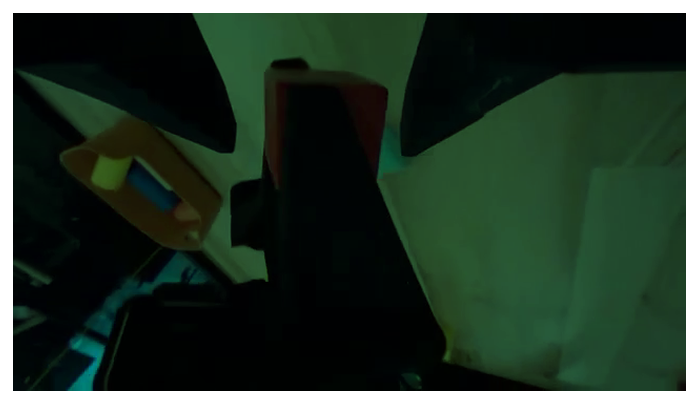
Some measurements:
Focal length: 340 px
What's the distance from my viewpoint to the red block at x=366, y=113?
85 millimeters
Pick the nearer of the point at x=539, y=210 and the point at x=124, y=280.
The point at x=539, y=210
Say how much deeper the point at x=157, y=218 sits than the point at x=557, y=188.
198 millimeters
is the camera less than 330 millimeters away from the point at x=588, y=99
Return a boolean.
True
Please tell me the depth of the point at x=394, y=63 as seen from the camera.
204 millimeters
